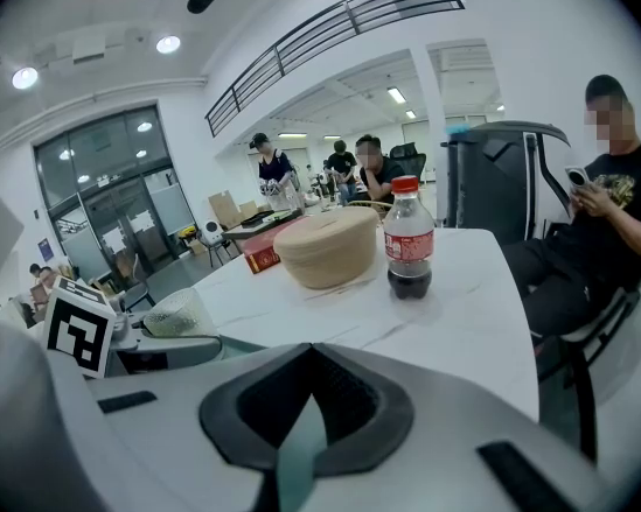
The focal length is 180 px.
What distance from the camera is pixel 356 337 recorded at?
0.202 meters

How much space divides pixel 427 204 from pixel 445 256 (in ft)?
12.566

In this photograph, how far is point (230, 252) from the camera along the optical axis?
3033 mm

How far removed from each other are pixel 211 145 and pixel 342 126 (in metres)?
3.993

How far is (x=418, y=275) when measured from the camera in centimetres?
20.7

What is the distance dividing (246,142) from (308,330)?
615.2 centimetres

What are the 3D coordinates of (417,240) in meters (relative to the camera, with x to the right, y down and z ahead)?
(0.109, -0.017, 0.186)

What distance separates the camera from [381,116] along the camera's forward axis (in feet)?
14.409

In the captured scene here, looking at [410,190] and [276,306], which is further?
[276,306]

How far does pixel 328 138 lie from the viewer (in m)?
5.279

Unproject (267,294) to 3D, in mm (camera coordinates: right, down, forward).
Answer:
(-103, 75, 332)

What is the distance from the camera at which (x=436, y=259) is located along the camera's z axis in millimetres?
298

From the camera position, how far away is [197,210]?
4.162m

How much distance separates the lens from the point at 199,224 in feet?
13.881

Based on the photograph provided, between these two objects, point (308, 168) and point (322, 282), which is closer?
point (322, 282)

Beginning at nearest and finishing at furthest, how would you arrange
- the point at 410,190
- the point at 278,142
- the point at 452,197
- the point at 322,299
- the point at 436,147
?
the point at 410,190, the point at 322,299, the point at 452,197, the point at 436,147, the point at 278,142

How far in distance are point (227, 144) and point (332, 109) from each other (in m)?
2.802
